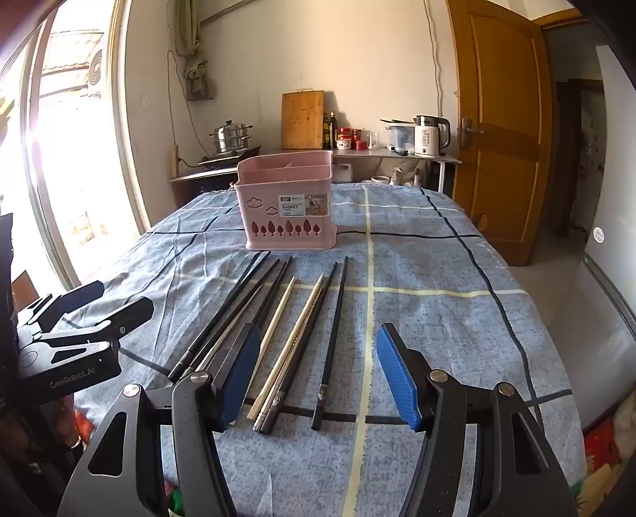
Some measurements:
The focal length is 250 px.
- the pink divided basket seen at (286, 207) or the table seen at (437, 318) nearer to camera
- Looks like the table.
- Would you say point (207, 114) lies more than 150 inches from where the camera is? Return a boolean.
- False
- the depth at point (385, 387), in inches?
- Point (385, 387) sits about 7 inches away.
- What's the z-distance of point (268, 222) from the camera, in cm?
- It's 37 centimetres away.
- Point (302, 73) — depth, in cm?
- I'd estimate 133 centimetres.
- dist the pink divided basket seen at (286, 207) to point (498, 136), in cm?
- About 150 centimetres, straight-line.
